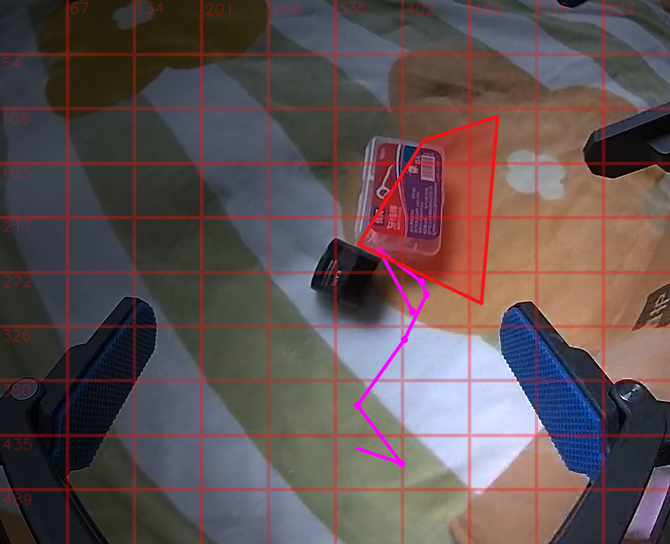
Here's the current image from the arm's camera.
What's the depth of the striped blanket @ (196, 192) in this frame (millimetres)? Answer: about 258 millimetres
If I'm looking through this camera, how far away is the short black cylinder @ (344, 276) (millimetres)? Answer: about 235 millimetres
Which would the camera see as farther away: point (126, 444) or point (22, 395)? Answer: point (126, 444)
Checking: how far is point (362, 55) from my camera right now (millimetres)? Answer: about 312 millimetres
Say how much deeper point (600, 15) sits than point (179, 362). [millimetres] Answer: about 108 millimetres
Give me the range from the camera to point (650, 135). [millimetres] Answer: about 84 millimetres
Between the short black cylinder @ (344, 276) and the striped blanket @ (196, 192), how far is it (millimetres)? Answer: about 112 millimetres
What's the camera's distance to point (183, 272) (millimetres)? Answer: about 244 millimetres
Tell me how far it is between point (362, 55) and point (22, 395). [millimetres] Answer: about 334 millimetres
